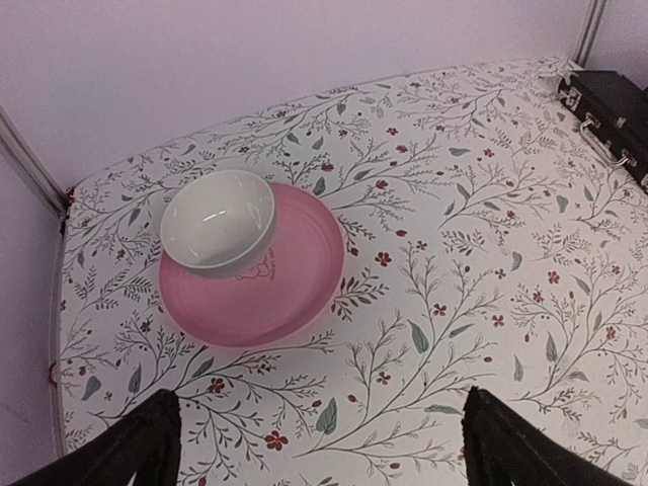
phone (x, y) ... not in this picture
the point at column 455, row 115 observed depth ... 486 mm
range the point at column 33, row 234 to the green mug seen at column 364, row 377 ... green mug not found
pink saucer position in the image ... column 297, row 268
